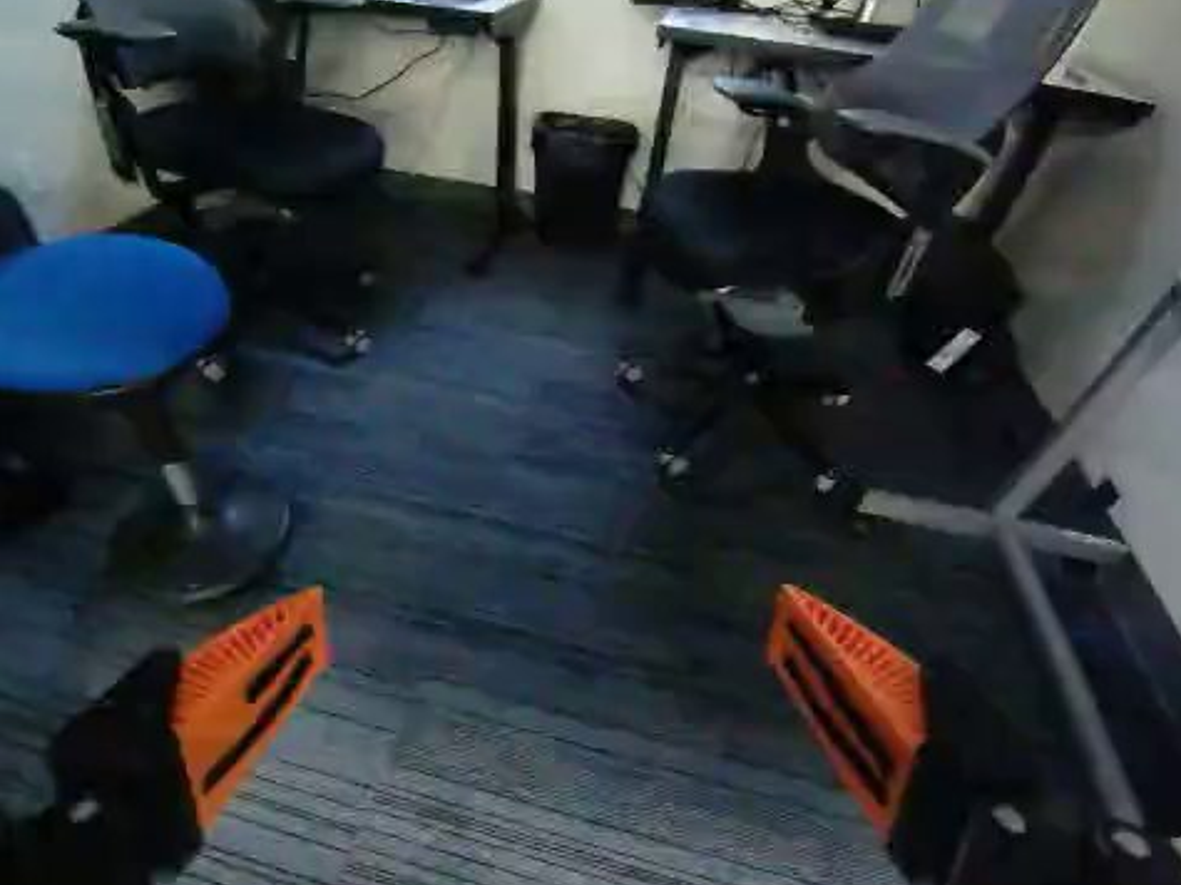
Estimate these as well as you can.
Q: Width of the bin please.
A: 0.31 m
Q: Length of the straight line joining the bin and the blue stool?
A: 1.74 m
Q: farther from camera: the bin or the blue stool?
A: The bin
